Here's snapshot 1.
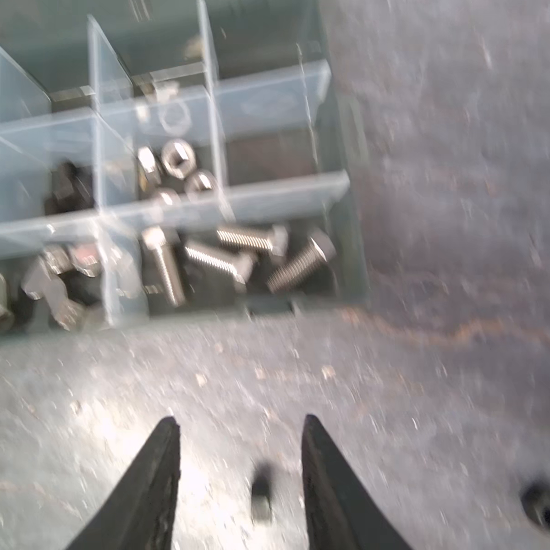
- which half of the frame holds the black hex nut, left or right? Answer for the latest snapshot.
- Right
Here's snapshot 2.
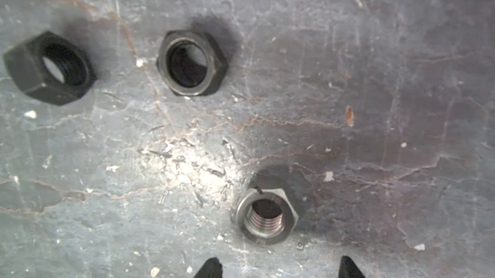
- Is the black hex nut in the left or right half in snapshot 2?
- Left
